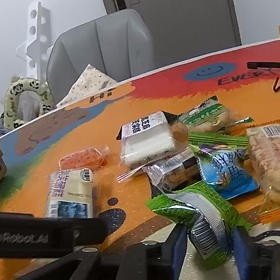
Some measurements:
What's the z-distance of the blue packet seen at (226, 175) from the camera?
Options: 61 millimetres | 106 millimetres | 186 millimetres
186 millimetres
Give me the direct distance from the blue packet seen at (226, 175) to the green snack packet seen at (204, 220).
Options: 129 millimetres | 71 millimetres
71 millimetres
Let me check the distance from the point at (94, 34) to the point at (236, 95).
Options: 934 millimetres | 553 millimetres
934 millimetres
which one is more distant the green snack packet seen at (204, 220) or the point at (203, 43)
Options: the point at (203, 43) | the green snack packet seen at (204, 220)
the point at (203, 43)
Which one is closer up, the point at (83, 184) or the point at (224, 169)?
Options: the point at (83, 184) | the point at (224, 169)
the point at (224, 169)
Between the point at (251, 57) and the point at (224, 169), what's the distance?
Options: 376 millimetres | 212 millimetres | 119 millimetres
376 millimetres
